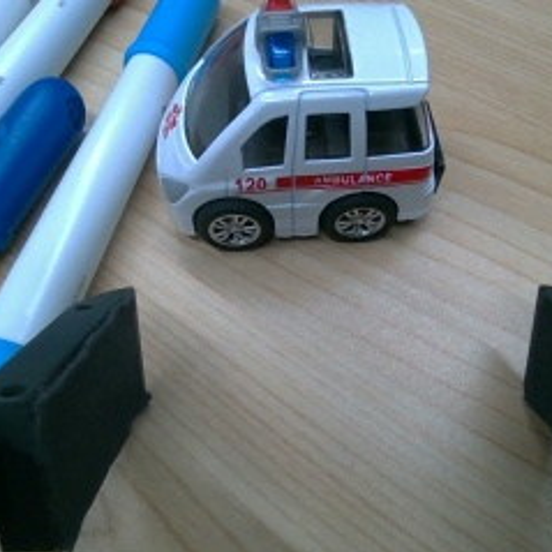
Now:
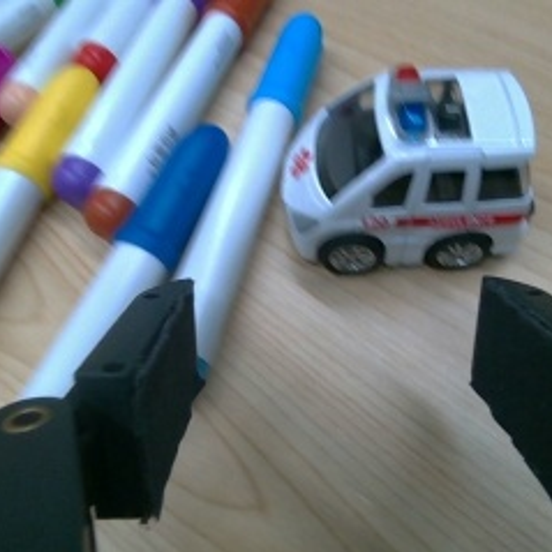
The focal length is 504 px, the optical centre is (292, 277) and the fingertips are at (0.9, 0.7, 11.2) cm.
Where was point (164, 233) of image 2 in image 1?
out of view
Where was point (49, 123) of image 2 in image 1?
out of view
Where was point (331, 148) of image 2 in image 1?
[203, 101]
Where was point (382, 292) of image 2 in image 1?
[275, 269]
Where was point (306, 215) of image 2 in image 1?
[173, 179]
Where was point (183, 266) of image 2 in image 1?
[26, 242]
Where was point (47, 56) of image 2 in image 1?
out of view
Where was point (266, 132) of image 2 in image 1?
[141, 90]
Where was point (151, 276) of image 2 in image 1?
out of view
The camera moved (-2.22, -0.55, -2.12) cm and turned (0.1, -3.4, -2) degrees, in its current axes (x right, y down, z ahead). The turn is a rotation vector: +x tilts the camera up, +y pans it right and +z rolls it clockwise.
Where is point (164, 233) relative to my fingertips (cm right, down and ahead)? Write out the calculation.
In image 1: out of view, so can't triangulate
Depth ≈ 13.5 cm
Right of the camera = (x − centre x) × depth ÷ focal length = (164 − 292) × 13.5 ÷ 504 = -3.4 cm
Down from the camera = (y − centre y) × depth ÷ focal length = (233 − 277) × 13.5 ÷ 504 = -1.2 cm
From the fingertips = (right, down, depth) − fingertips = (-3.4, -1.2, 13.5) − (0.9, 0.7, 11.2) = (-4.3, -1.9, 2.3) cm
Between the fingers? no
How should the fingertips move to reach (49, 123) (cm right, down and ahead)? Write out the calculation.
In image 1: out of view, so can't triangulate
Depth ≈ 14.9 cm
Right of the camera = (x − centre x) × depth ÷ focal length = (49 − 292) × 14.9 ÷ 504 = -7.2 cm
Down from the camera = (y − centre y) × depth ÷ focal length = (123 − 277) × 14.9 ÷ 504 = -4.6 cm
From the fingertips = (right, down, depth) − fingertips = (-7.2, -4.6, 14.9) − (0.9, 0.7, 11.2) = (-8.1, -5.3, 3.7) cm
Between the fingers? no
